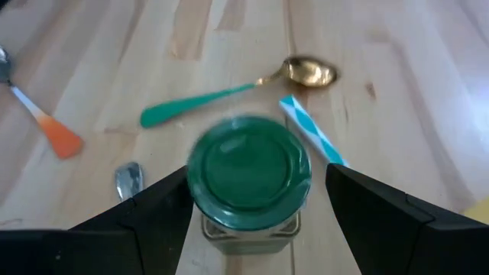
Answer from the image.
<question>Under the convention that brightness falls off with distance from the lens in a depth image, which object shows up more dimly, the green handle seen at x=162, y=111 or the green-lidded jar seen at x=248, y=176?</question>
<answer>the green handle</answer>
<question>If a zoomed-in crop is centered on the orange-handled spoon seen at x=66, y=142 and I want it on the green handle seen at x=162, y=111 instead, which way do I slide the crop, right or left?</question>
<answer>right</answer>
<question>If this photo were flipped horizontally, left to right, would the green handle seen at x=162, y=111 be on the left or right side of the green-lidded jar seen at x=248, y=176?</question>
<answer>right</answer>
<question>If the frame were rotated by two half-turns, where would the green-lidded jar seen at x=248, y=176 sit relative to the orange-handled spoon seen at x=66, y=142, right or left?</question>
<answer>right</answer>
<question>Taking image rows numbered from the top, is the row of the green-lidded jar seen at x=248, y=176 minus the row of the green handle seen at x=162, y=111 positive or negative?</question>
<answer>positive</answer>
